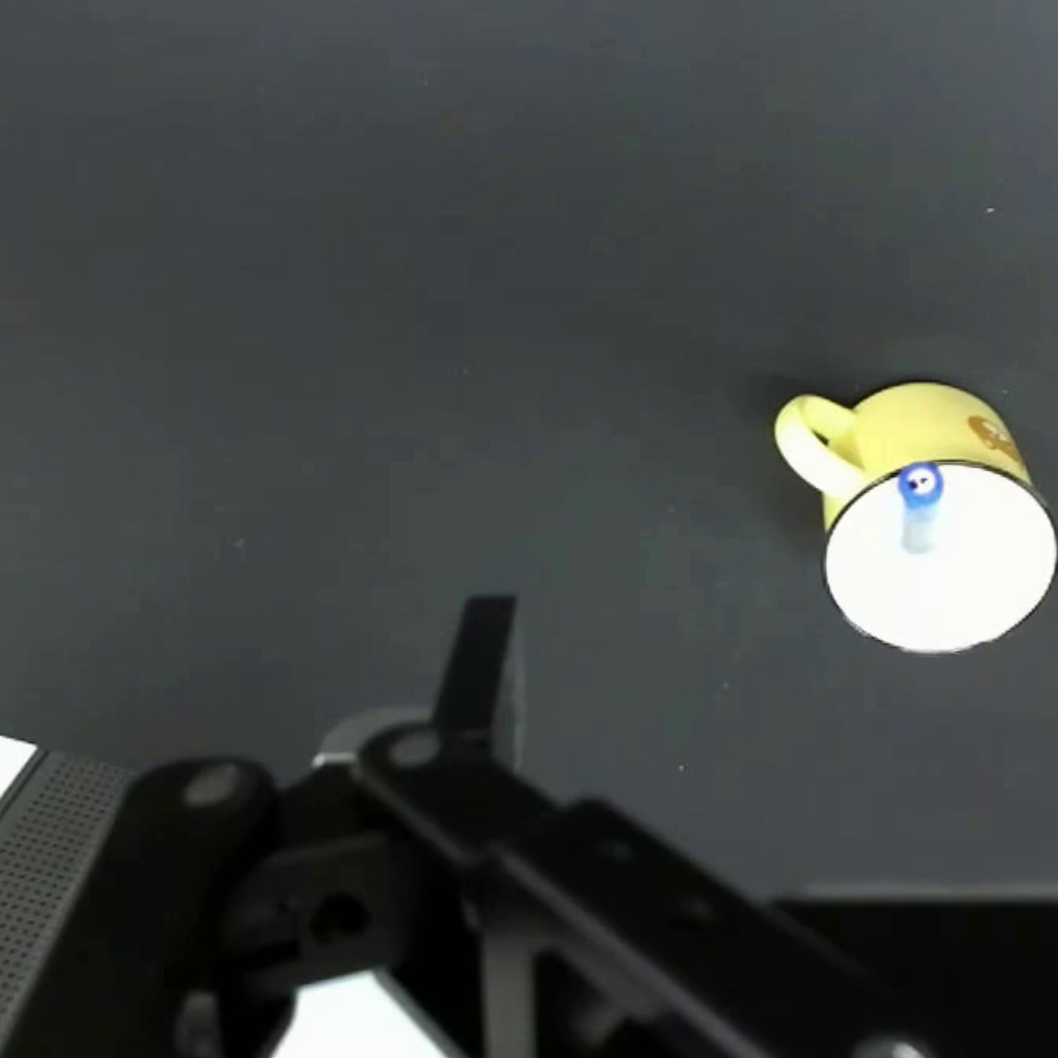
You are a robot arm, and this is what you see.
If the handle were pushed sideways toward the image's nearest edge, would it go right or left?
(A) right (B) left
(A) right
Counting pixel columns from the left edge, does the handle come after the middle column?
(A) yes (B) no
(A) yes
